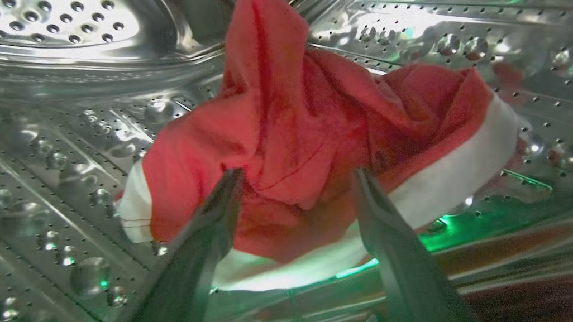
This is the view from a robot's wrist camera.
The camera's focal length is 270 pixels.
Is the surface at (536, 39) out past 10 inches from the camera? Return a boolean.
false
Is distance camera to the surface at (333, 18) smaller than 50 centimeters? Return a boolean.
true
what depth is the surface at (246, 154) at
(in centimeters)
13 centimeters
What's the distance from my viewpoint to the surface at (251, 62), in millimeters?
123 millimeters
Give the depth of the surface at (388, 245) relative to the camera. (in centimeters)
7 centimeters
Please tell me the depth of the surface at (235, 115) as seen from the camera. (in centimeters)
13 centimeters
